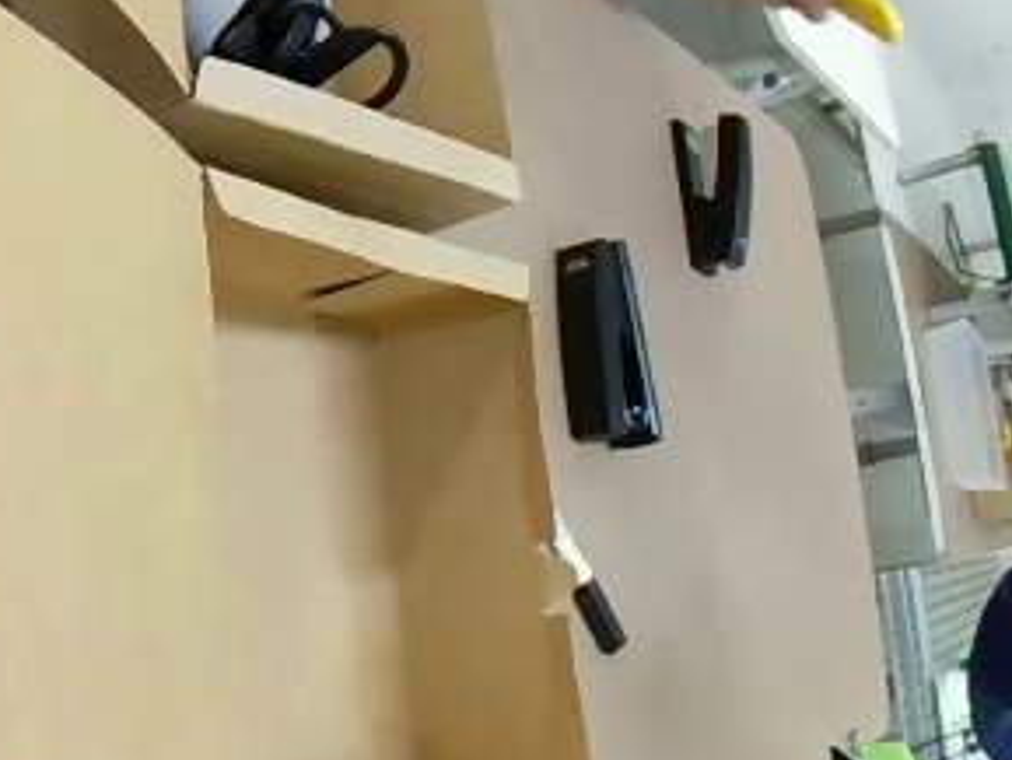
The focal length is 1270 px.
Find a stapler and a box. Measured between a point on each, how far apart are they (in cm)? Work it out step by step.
Stapler: at (597, 302), depth ≈ 71.1 cm
Box: at (176, 516), depth ≈ 30.0 cm
Difference in the image plane ≈ 19.8 cm
Depth difference = 71.1 - 30.0 = 41.1 cm
Straight-line distance = √(difference in the image plane² + depth difference²) = √(19.8² + 41.1²) = 45.6 cm
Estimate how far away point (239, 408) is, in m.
0.478
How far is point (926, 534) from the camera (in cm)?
199.7
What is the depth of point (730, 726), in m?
0.819
